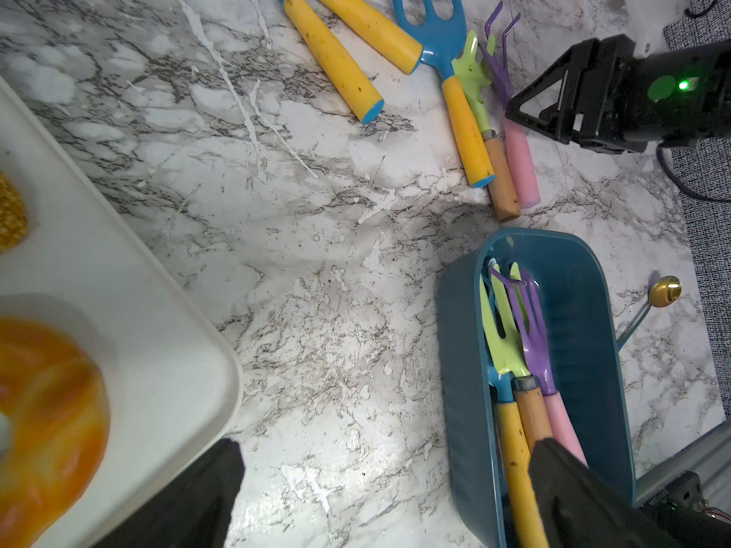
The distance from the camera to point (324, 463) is 21.2 centimetres.
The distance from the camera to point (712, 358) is 47.1 centimetres.
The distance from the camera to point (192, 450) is 18.3 centimetres.
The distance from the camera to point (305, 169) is 24.0 centimetres.
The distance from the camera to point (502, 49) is 36.0 centimetres.
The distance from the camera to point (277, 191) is 22.8 centimetres.
